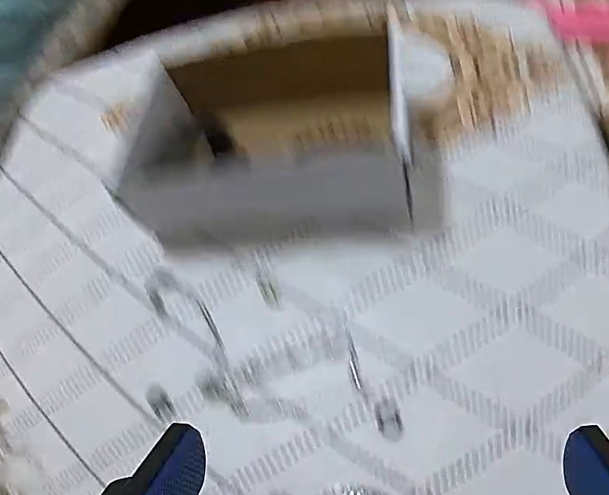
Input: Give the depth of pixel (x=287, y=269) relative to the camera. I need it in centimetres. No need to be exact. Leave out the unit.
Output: 31
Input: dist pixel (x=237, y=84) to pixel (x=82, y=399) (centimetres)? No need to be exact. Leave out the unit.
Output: 26
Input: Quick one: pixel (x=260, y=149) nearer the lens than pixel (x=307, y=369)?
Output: No
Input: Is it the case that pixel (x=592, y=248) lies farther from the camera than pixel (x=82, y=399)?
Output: No
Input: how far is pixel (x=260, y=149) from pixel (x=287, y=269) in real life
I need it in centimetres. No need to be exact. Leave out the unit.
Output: 10
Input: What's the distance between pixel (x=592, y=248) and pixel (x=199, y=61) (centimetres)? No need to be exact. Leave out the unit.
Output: 30
